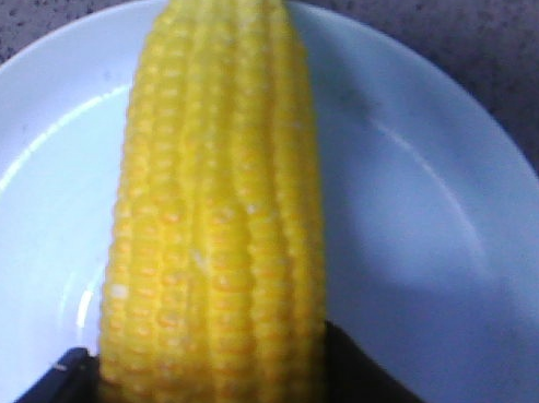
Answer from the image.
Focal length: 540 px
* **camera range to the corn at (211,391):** 96 millimeters
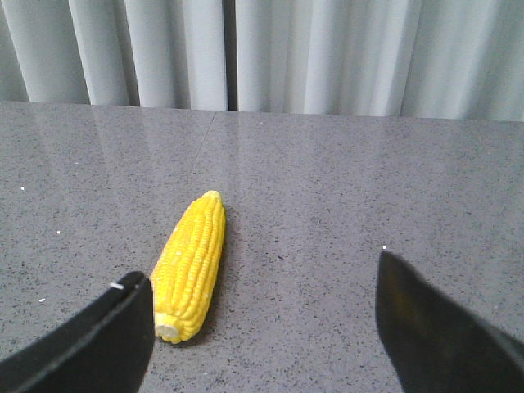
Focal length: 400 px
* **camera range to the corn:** 314 millimeters
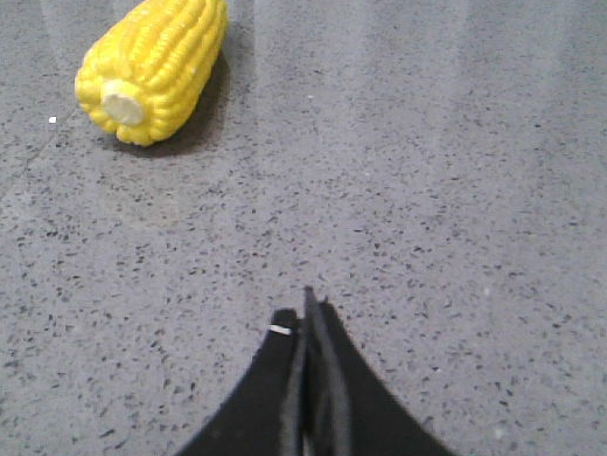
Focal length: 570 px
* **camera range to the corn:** 242 millimeters
